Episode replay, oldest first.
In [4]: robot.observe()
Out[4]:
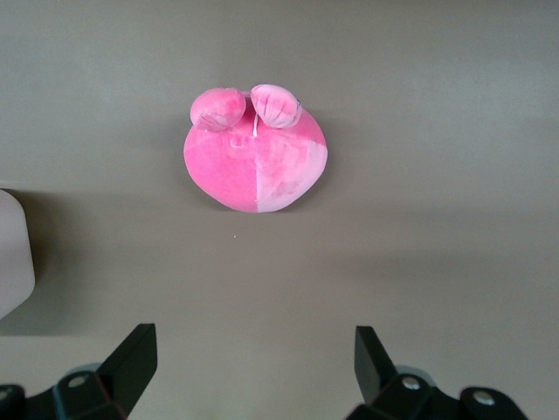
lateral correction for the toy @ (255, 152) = Left
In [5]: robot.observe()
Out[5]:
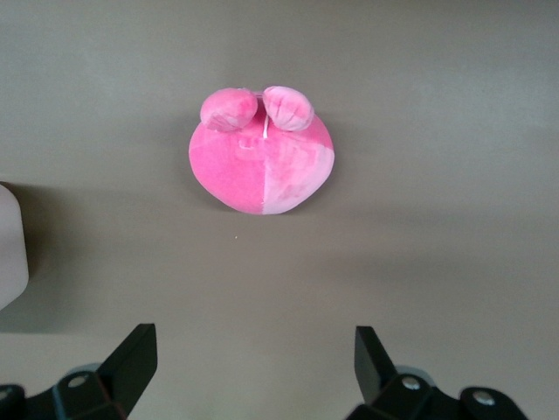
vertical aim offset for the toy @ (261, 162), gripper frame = Up 88 millimeters
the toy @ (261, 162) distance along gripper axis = 221 millimeters
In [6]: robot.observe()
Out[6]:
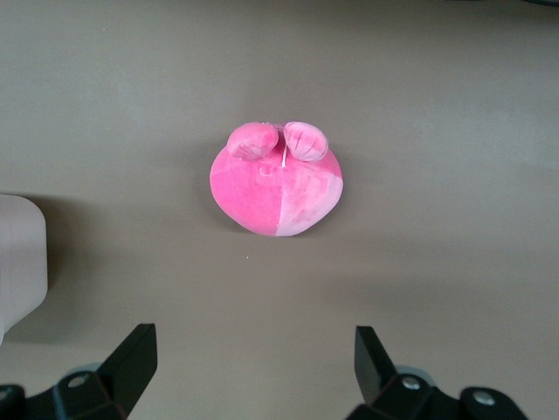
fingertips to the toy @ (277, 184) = 264 millimeters
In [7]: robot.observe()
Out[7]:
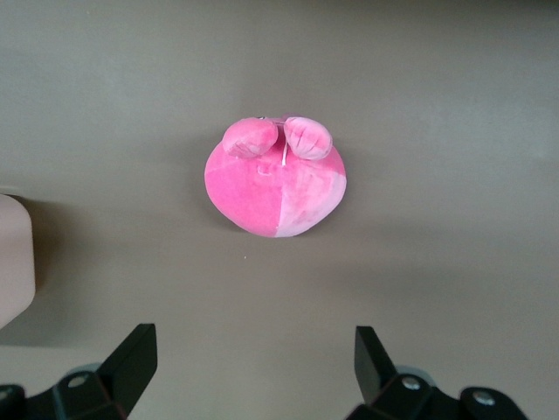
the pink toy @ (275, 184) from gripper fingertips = 235 millimeters
